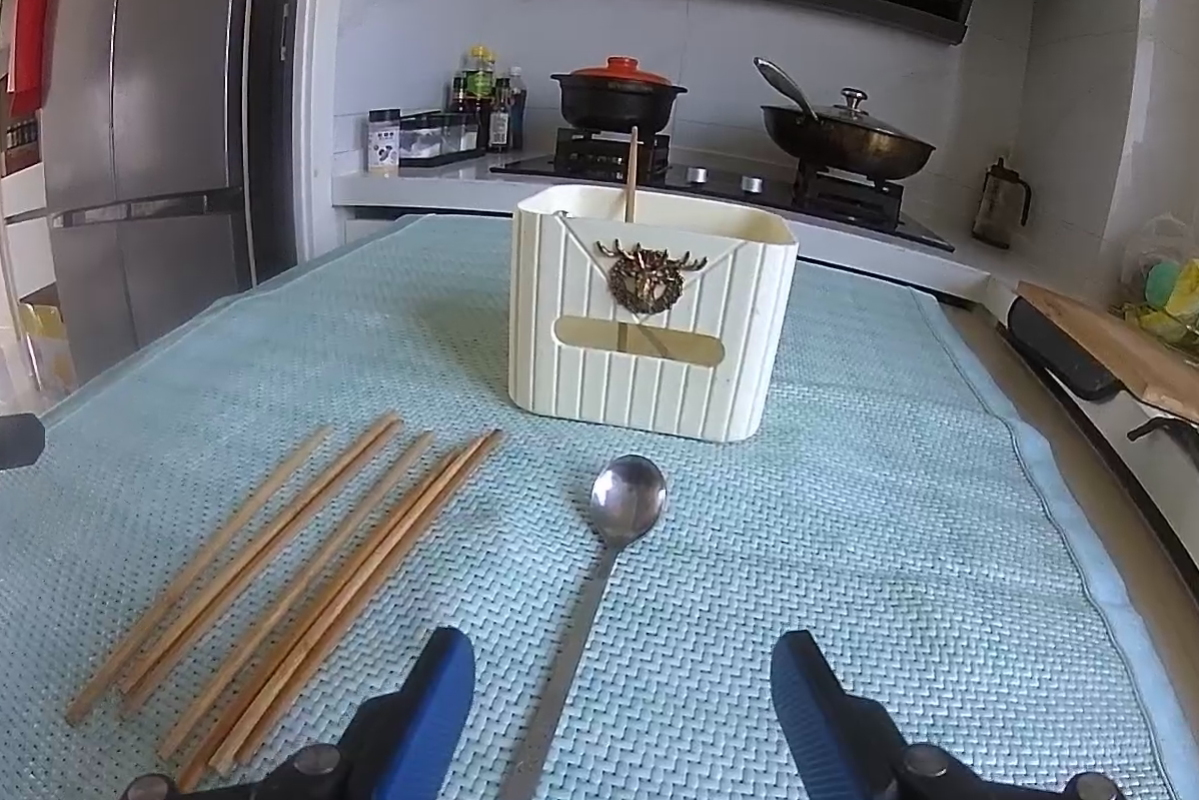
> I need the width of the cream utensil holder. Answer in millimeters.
I'd say 155 millimeters.
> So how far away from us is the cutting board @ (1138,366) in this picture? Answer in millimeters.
Somewhere near 413 millimeters.
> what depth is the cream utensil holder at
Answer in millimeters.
It's 347 millimeters away.
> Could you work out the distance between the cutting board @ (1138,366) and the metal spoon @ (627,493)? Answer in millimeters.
I'd say 505 millimeters.
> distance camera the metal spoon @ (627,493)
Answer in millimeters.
I'd estimate 289 millimeters.
